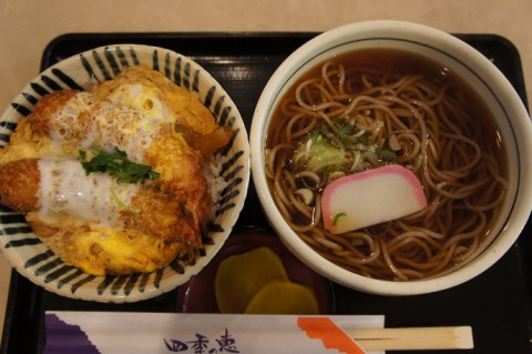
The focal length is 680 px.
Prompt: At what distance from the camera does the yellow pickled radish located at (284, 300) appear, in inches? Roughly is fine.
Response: 18 inches

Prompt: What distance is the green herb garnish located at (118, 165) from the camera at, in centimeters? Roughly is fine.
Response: 43 centimeters

